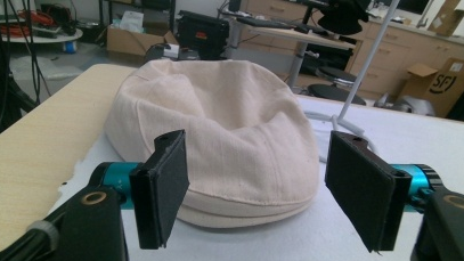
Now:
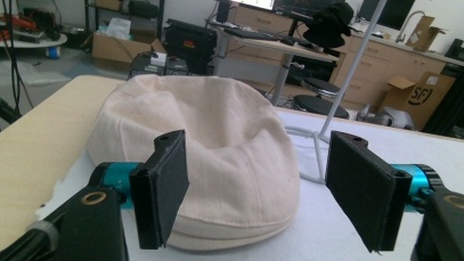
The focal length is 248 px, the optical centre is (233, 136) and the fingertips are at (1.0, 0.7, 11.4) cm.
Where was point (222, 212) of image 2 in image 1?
[241, 190]
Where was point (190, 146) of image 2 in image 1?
[207, 124]
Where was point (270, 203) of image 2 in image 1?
[290, 182]
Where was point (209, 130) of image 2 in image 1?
[224, 114]
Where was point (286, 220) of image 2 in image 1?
[306, 200]
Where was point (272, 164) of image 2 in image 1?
[291, 145]
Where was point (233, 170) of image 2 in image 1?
[251, 148]
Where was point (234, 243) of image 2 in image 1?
[253, 221]
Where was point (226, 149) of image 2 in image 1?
[243, 129]
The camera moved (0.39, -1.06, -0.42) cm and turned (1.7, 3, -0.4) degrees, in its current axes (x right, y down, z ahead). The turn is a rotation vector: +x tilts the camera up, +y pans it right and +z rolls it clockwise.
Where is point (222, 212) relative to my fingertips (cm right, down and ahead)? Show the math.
Match in image 1: (241, 190)
Lens distortion: small
Without the rotation = (241, 190) rotated by (-1.7, -3, 0.4) degrees = (228, 198)
Parallax in y = 198 - 212 = -14 px
Pixels from centre = 198 - 136 = 62 px
Depth = (focal length × move down - pixels from centre × move ahead) / parallax = (248 × (-1.06) - 62 × (-0.42)) / (-14) = (-262.88 - (-26.04)) / (-14) = -236.84 / (-14) = 16.9 cm
Right of the camera = (x - centre x) × depth / focal length = (222 - 233) × 16.9 / 248 = -0.7 cm
Down from the camera = (y - centre y) × depth / focal length = (212 - 136) × 16.9 / 248 = 5.2 cm
From the fingertips = (right, down, depth) - fingertips = (-0.7, 5.2, 16.9) - (1.0, 0.7, 11.4) = (-1.7, 4.5, 5.5) cm
If I closed now, would that point be between the fingertips? no
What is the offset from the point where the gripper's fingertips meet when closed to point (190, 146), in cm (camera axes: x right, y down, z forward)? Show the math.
Match in image 1: (207, 124)
Lens distortion: small
Without the rotation = (207, 124) rotated by (-1.7, -3, 0.4) degrees = (194, 131)
Parallax in y = 131 - 146 = -15 px
Pixels from centre = 131 - 136 = -5 px
Depth = (focal length × move down - pixels from centre × move ahead) / parallax = (248 × (-1.06) - (-5) × (-0.42)) / (-15) = (-262.88 - 2.1) / (-15) = -264.98 / (-15) = 17.7 cm
Right of the camera = (x - centre x) × depth / focal length = (190 - 233) × 17.7 / 248 = -3.1 cm
Down from the camera = (y - centre y) × depth / focal length = (146 - 136) × 17.7 / 248 = 0.7 cm
From the fingertips = (right, down, depth) - fingertips = (-3.1, 0.7, 17.7) - (1.0, 0.7, 11.4) = (-4.1, 0.0, 6.3) cm
If I closed now, would that point be between the fingertips? no
